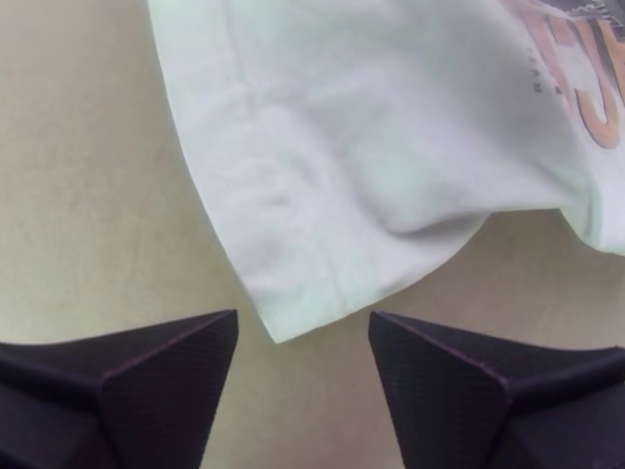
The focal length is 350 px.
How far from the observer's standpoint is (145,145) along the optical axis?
0.397ft

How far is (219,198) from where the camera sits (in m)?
0.117

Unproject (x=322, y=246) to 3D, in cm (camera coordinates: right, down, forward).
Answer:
(0.4, 0.4, 12.1)

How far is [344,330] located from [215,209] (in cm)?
7.5

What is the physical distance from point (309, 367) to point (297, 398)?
0.66 inches

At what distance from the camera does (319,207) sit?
0.123m

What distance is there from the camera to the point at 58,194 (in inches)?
4.48

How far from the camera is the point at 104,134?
11.6 centimetres

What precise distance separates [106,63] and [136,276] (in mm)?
91

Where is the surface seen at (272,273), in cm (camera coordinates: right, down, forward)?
(-1.4, 1.3, 11.6)

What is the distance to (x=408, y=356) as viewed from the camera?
81 millimetres

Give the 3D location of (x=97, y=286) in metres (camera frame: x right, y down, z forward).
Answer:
(-0.088, 0.022, 0.121)

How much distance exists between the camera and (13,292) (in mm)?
111

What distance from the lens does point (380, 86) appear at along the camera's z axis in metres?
0.127

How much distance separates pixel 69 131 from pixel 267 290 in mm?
105

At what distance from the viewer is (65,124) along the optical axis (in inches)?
4.40

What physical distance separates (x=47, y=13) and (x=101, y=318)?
14.8cm

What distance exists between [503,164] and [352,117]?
0.065 m
